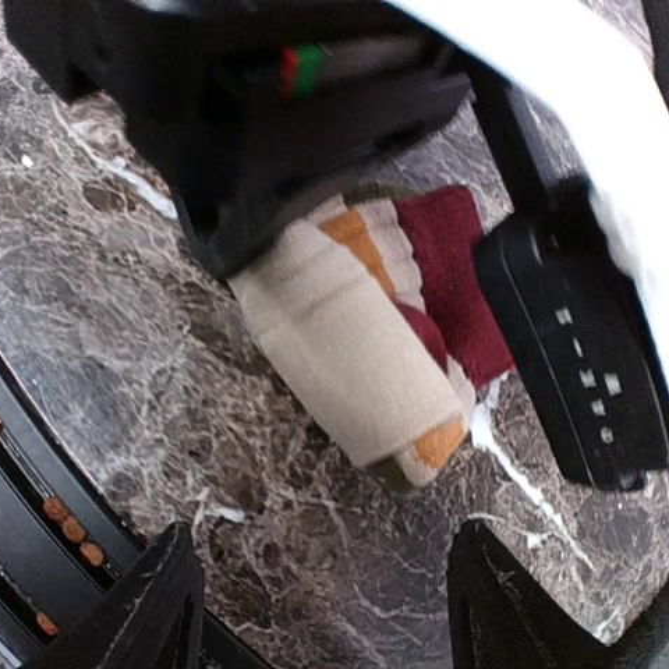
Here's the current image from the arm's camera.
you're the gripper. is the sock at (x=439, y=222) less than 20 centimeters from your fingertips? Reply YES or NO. YES
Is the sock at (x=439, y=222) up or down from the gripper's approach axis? up
